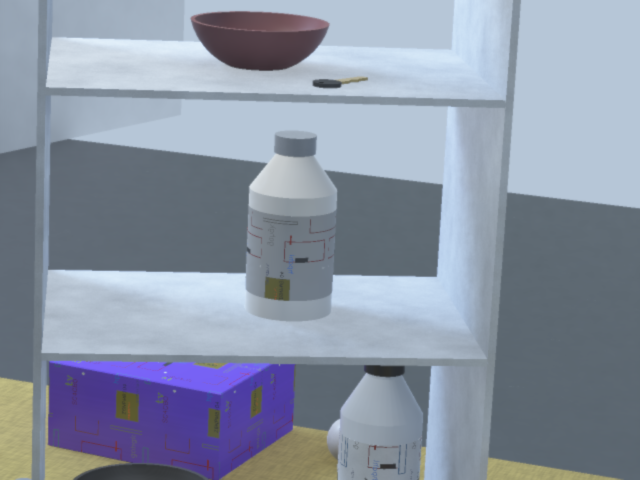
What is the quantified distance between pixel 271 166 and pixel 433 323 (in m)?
0.162

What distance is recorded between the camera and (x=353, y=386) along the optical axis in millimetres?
4178

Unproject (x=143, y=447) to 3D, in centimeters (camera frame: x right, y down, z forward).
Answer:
(-14.4, 17.0, 168.6)

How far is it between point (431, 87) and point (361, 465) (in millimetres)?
290

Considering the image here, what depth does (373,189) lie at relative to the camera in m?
5.972

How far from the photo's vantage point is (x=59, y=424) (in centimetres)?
171.6

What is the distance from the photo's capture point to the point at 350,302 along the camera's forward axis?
1.521m

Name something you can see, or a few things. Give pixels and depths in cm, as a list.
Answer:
- bottle (380, 428): 148.5 cm
- key (336, 82): 137.4 cm

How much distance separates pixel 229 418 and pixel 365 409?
0.677 ft

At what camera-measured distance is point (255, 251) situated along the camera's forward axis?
146.5 cm

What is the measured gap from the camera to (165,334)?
4.656 feet

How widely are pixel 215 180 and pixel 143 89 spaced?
466.2cm

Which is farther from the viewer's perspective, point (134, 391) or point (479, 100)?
point (134, 391)

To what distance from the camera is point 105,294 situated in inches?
59.45

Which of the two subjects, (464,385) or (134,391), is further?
(134,391)

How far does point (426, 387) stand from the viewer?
4195mm

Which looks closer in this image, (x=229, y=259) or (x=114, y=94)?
(x=114, y=94)

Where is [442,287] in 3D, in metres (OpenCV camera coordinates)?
(0.094, 0.036, 1.574)
